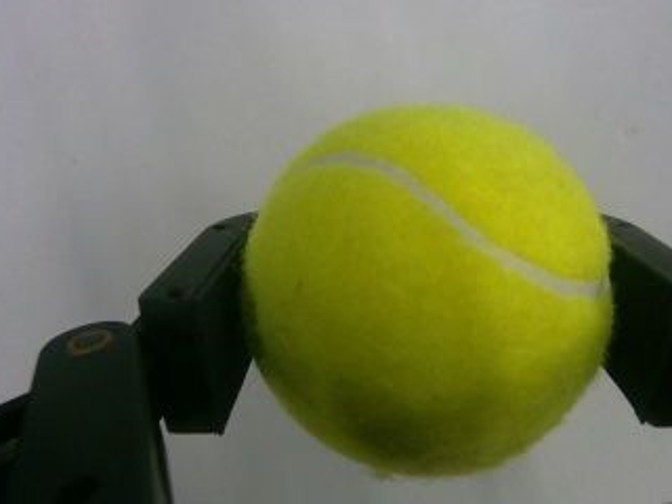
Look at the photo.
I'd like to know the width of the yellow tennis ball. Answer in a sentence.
The true width of the yellow tennis ball is 2.4 inches.

